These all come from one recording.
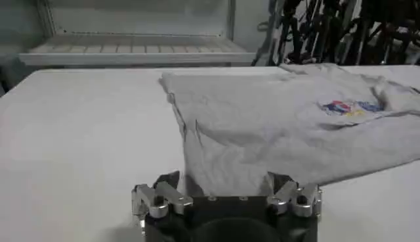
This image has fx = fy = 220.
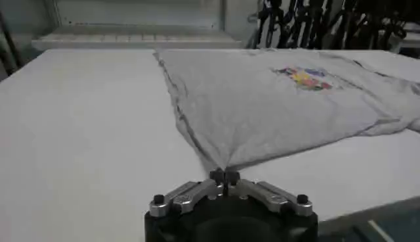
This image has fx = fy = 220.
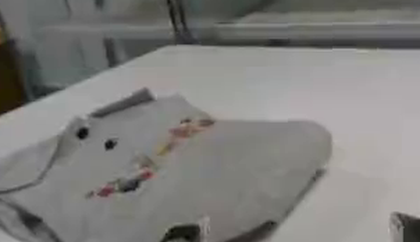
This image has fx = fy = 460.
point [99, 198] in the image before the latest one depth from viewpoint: 230 mm
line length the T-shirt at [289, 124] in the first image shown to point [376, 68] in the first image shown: 590 mm
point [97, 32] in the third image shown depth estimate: 1736 mm
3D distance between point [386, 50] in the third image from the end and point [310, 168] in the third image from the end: 1523 mm
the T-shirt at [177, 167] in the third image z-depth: 421 mm
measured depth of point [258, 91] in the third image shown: 604 mm
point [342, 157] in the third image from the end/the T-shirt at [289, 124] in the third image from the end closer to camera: point [342, 157] in the third image from the end
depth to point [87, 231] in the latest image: 375 mm
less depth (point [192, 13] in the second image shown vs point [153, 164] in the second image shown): point [153, 164] in the second image shown
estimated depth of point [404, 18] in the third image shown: 1033 mm
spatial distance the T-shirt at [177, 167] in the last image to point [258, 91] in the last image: 220 mm
